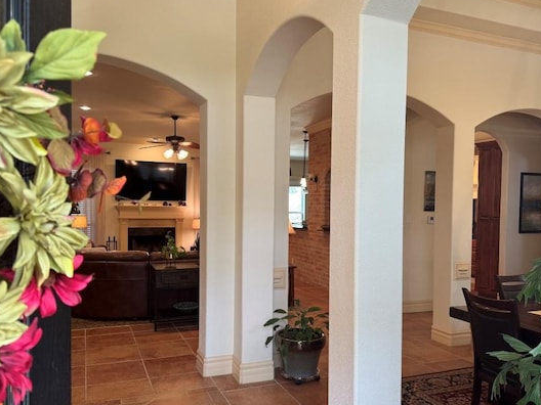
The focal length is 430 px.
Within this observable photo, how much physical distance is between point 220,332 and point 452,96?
3306 millimetres

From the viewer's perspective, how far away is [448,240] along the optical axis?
460 centimetres

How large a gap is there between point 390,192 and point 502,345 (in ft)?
4.27

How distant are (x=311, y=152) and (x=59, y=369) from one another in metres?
7.53

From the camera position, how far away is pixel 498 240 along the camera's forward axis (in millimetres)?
6696

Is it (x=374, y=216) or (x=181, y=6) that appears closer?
(x=374, y=216)

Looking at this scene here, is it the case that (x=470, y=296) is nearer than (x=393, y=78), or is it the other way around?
(x=393, y=78)

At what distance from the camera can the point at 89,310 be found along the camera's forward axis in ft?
17.9

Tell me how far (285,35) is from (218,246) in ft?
5.71

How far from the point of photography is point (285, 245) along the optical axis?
3.87 m

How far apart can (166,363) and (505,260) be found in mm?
5155

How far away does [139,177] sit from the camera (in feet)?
32.8

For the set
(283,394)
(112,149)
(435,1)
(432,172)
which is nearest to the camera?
(283,394)

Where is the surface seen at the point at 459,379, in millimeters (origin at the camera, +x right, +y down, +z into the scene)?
(1610, 1513, 3626)

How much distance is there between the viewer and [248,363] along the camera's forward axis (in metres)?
3.52

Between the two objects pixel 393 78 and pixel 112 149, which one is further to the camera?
pixel 112 149

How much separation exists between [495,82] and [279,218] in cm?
286

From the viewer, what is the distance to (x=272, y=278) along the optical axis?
11.9 feet

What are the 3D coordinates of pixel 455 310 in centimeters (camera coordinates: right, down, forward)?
(139, 81, 323)

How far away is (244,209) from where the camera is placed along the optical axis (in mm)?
3506

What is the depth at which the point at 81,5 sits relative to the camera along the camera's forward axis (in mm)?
3265

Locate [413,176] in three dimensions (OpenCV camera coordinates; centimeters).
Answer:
(205, -37, 621)

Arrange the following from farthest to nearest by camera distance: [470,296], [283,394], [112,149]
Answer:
1. [112,149]
2. [283,394]
3. [470,296]
